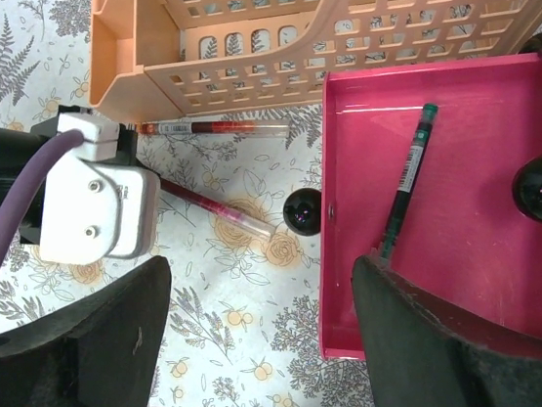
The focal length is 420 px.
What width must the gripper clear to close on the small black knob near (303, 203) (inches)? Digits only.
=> 0.9
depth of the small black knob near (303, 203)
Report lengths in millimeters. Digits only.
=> 263
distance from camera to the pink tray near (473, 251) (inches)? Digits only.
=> 10.0
